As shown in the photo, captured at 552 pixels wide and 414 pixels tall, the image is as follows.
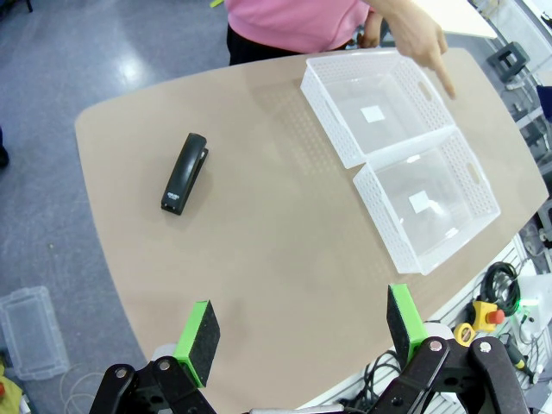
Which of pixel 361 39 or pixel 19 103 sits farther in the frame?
pixel 19 103

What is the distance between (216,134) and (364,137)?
289 mm

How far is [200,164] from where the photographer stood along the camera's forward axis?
0.48 metres

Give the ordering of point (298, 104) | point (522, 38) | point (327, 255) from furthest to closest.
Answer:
point (522, 38), point (298, 104), point (327, 255)

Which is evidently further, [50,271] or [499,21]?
[499,21]

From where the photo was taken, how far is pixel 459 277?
0.57 metres

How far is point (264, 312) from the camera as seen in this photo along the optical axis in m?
0.45

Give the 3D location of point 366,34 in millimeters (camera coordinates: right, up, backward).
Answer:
(267, 527, -800)

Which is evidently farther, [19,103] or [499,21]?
[499,21]

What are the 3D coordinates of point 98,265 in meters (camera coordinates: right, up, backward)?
(-0.777, -0.233, -1.196)

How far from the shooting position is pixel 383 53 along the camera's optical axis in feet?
1.96

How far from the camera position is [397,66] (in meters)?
0.66

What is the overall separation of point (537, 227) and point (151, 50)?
127.30 inches

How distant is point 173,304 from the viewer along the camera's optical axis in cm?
42.2

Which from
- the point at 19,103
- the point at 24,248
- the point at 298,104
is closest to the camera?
the point at 298,104

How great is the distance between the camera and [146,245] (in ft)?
1.43

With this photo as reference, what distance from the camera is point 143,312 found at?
406 mm

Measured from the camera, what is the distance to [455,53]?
839 millimetres

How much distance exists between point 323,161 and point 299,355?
13.18 inches

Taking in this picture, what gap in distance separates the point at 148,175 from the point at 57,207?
1.11 m

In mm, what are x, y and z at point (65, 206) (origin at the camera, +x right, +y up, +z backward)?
(-986, 24, -1222)

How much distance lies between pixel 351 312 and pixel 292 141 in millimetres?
313

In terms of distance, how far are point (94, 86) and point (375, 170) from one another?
1.60 m
